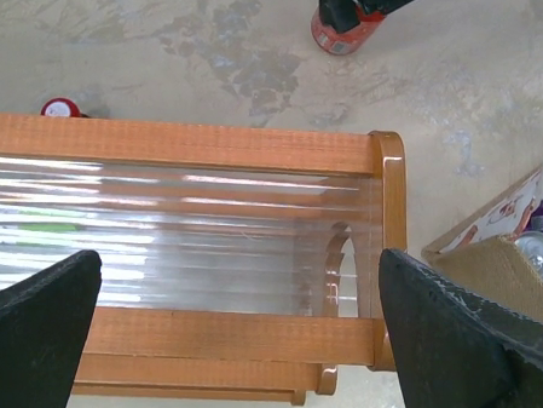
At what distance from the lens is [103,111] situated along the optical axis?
512 millimetres

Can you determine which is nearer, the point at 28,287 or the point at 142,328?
the point at 28,287

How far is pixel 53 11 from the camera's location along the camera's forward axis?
52.5cm

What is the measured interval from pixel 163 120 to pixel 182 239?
12.78 inches

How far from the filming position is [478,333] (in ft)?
0.262

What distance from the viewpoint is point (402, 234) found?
0.662 feet

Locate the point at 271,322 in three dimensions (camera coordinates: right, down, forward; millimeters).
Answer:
(0, 51, 207)

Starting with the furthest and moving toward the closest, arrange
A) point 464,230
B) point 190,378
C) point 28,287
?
point 464,230
point 190,378
point 28,287

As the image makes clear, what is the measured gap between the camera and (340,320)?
20.9cm

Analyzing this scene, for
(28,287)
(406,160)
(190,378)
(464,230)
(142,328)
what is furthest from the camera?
(406,160)

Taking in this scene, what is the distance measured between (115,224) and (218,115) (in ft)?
1.054

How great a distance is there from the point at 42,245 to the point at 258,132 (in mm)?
112

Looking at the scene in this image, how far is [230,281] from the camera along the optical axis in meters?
0.217

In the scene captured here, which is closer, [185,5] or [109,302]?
[109,302]

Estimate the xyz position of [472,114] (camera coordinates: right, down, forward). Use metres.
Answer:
(0.234, -0.104, 0.545)

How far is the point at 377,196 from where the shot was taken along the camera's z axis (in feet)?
0.687

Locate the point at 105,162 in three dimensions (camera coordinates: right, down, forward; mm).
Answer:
(-77, -19, 216)

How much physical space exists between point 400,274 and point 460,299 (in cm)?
2.7

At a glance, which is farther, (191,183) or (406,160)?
(406,160)

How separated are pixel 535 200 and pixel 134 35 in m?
0.441

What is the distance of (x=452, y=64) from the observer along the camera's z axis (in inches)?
21.76

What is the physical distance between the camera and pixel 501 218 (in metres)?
0.416

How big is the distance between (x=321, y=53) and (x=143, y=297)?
16.15 inches
